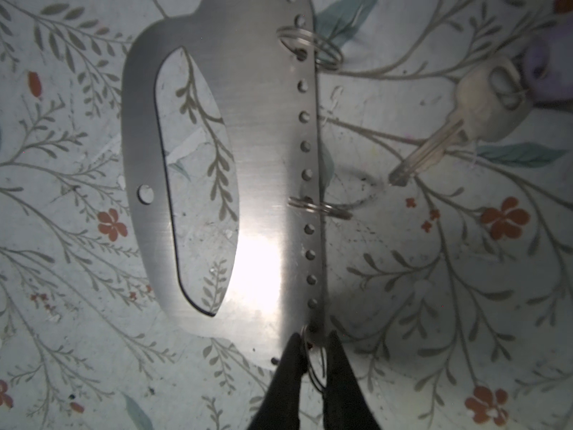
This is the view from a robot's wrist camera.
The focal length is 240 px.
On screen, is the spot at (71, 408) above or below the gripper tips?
below
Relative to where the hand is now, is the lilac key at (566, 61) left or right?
right
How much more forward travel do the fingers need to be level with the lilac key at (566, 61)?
around 26 millimetres
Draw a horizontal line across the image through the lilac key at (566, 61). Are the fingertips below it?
yes
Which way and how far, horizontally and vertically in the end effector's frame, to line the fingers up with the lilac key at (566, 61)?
right by 79 millimetres and up by 93 millimetres
